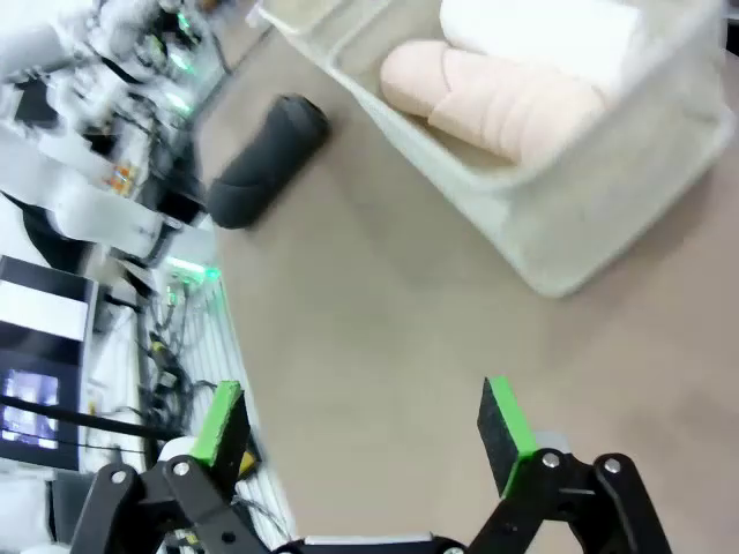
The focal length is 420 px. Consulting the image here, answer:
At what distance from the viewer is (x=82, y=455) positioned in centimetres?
87.2

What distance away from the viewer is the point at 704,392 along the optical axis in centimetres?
19.0

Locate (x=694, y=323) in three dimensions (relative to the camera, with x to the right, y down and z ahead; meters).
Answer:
(0.205, 0.024, 0.208)

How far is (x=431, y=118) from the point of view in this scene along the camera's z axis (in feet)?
1.100

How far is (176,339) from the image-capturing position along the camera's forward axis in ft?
3.087

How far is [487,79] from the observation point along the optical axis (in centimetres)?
28.8

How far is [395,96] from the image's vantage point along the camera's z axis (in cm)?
36.0

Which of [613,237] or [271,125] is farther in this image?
[271,125]

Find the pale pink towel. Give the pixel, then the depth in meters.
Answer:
(495, 99), 0.279 meters

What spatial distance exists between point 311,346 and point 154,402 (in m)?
0.702

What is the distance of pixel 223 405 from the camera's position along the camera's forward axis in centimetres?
12.4

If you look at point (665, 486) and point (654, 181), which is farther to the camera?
point (654, 181)

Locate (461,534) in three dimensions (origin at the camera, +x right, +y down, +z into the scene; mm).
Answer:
(66, 180, 260)

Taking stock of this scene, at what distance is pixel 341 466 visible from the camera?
0.349 m

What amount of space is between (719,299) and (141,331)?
4.186 ft

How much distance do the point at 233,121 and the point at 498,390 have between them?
82.5 centimetres

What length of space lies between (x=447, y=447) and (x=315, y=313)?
0.666 ft

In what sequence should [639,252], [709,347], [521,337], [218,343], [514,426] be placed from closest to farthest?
[514,426], [709,347], [639,252], [521,337], [218,343]
